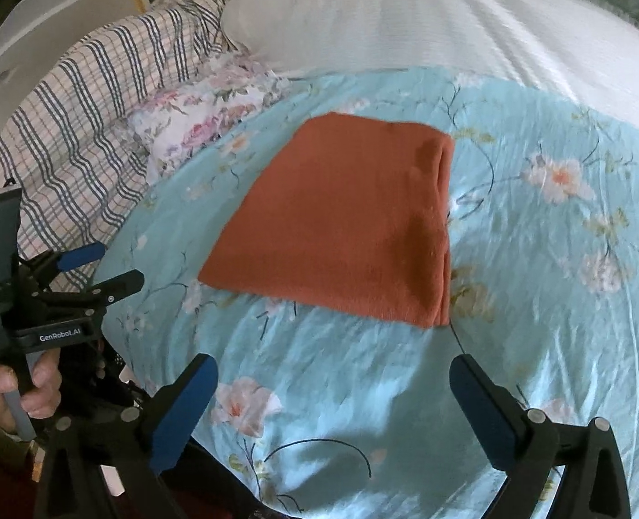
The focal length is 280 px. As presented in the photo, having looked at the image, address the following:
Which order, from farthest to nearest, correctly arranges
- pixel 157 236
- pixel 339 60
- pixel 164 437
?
pixel 339 60 → pixel 157 236 → pixel 164 437

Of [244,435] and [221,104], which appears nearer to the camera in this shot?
[244,435]

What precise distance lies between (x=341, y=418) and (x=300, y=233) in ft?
0.538

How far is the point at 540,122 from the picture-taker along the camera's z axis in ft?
0.967

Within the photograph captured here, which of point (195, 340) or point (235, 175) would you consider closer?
point (195, 340)

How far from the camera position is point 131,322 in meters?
0.303

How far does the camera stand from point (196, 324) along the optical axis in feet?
0.860

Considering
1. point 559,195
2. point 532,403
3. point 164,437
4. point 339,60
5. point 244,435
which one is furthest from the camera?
point 339,60

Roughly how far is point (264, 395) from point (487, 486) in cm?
17.4

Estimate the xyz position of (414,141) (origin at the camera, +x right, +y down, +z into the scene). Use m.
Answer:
(0.116, -0.149, 0.309)

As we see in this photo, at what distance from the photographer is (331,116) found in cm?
41.0

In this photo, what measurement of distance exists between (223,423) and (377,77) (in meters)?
0.651

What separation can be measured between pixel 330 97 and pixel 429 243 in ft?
1.522

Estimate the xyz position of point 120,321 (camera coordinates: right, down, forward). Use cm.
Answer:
(-28.5, 8.2, 31.5)

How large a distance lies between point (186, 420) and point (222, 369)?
0.157 metres

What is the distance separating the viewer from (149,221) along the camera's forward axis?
0.462 metres

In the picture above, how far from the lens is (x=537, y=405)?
11.4 cm

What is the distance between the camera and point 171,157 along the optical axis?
573mm

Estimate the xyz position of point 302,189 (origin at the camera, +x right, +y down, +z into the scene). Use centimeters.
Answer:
(-1.9, -7.6, 29.7)

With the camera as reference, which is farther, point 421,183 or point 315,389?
point 421,183

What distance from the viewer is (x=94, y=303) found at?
0.144 metres

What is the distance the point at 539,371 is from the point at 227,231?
31.3cm

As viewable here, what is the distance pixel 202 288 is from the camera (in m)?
0.297
